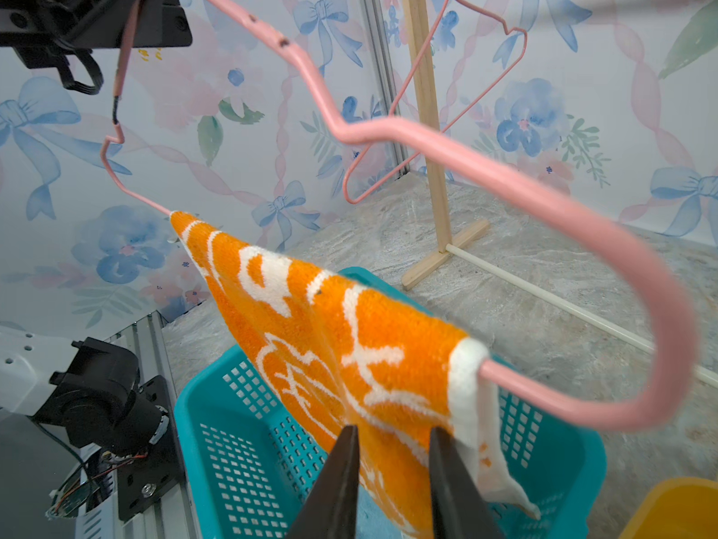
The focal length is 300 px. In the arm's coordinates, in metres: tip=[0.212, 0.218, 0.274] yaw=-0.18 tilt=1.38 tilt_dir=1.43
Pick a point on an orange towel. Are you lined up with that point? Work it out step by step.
Orange towel: pixel (356, 360)
Going straight down, the gripper lands at: (406, 448)
Error right in the picture ~ -0.014 m
Error up in the picture ~ 0.021 m
Picture right, in the arm's axes = (cos(yaw), sin(yaw)) = (cos(-0.18), sin(-0.18)) = (0.984, -0.179)
Picture up, in the arm's axes = (-sin(yaw), cos(yaw)) = (0.179, 0.984)
Move = error right * picture right + error up * picture up = -0.014 * (0.984, -0.179) + 0.021 * (0.179, 0.984) = (-0.010, 0.023) m
New position = tip + move = (0.212, 0.218) + (-0.010, 0.023) = (0.202, 0.241) m
Length of the move = sqrt((-0.010)**2 + 0.023**2) = 0.025 m
Lined up (within 0.02 m)? 0.025 >= 0.02, so no
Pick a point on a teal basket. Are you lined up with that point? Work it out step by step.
Teal basket: pixel (255, 459)
Going straight down, the gripper lands at: (406, 448)
Error right in the picture ~ -0.226 m
Error up in the picture ~ 0.110 m, ignoring height (the point only appears below the landing spot because of the viewpoint)
Picture right, in the arm's axes = (cos(yaw), sin(yaw)) = (cos(-0.18), sin(-0.18)) = (0.984, -0.179)
Picture up, in the arm's axes = (-sin(yaw), cos(yaw)) = (0.179, 0.984)
Move = error right * picture right + error up * picture up = -0.226 * (0.984, -0.179) + 0.110 * (0.179, 0.984) = (-0.203, 0.149) m
New position = tip + move = (0.212, 0.218) + (-0.203, 0.149) = (0.009, 0.367) m
Length of the move = sqrt((-0.203)**2 + 0.149**2) = 0.252 m
Lined up (within 0.02 m)? 0.252 >= 0.02, so no
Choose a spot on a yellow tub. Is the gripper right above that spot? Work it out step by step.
Yellow tub: pixel (691, 508)
Going straight down, the gripper lands at: (406, 448)
Error right in the picture ~ 0.186 m
Error up in the picture ~ 0.039 m, ignoring height (the point only appears below the landing spot because of the viewpoint)
Picture right, in the arm's axes = (cos(yaw), sin(yaw)) = (cos(-0.18), sin(-0.18)) = (0.984, -0.179)
Picture up, in the arm's axes = (-sin(yaw), cos(yaw)) = (0.179, 0.984)
Move = error right * picture right + error up * picture up = 0.186 * (0.984, -0.179) + 0.039 * (0.179, 0.984) = (0.190, 0.005) m
New position = tip + move = (0.212, 0.218) + (0.190, 0.005) = (0.402, 0.223) m
Length of the move = sqrt(0.190**2 + 0.005**2) = 0.190 m
Lined up (within 0.02 m)? 0.190 >= 0.02, so no
